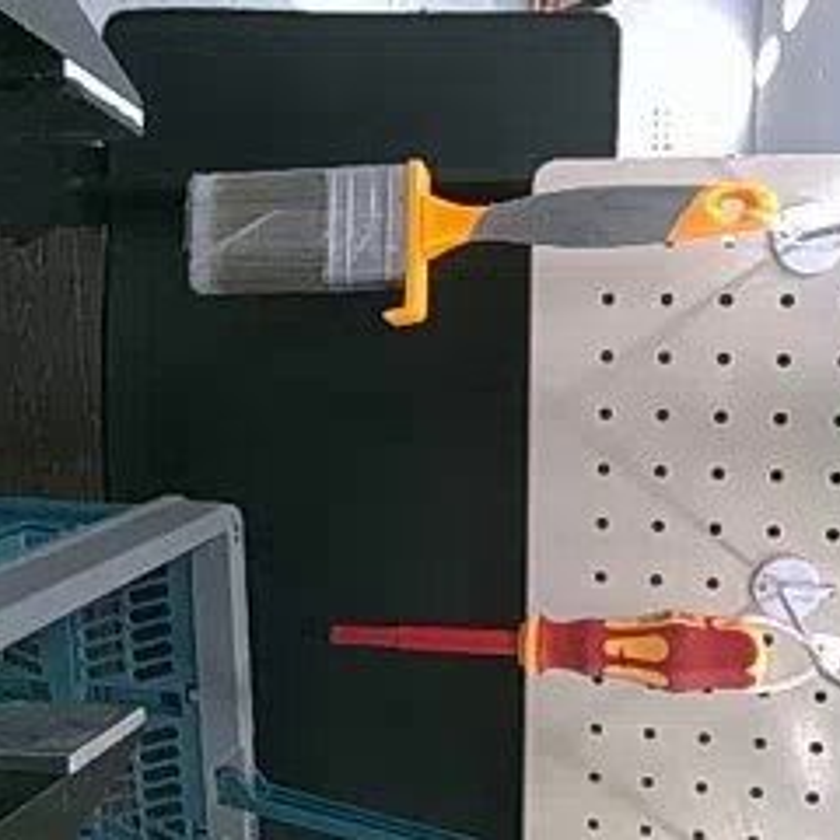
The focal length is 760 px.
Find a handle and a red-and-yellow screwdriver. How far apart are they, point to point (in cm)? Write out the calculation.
Handle: pixel (708, 218), depth: about 28.9 cm
Red-and-yellow screwdriver: pixel (684, 652), depth: about 30.2 cm
Difference in the image plane: about 17.0 cm
Depth difference = 30.2 - 28.9 = 1.3 cm
Straight-line distance = sqrt(difference in the image plane^2 + depth difference^2) = sqrt(17.0^2 + 1.3^2) = 17.0 cm
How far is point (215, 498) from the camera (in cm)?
45.2
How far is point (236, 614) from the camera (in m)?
0.318
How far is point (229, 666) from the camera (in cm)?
31.9
